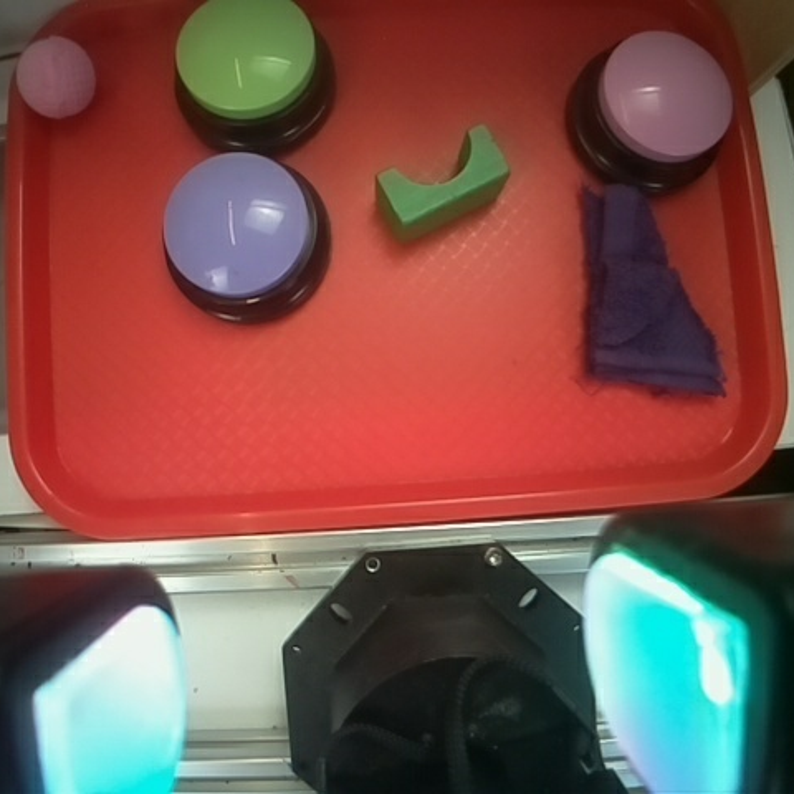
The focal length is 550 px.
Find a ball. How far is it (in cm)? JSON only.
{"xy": [57, 78], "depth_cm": 27.2}
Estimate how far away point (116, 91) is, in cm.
31.2
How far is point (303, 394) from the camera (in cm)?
30.7
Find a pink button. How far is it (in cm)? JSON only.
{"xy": [662, 103], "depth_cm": 28.8}
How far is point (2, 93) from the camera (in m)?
0.299
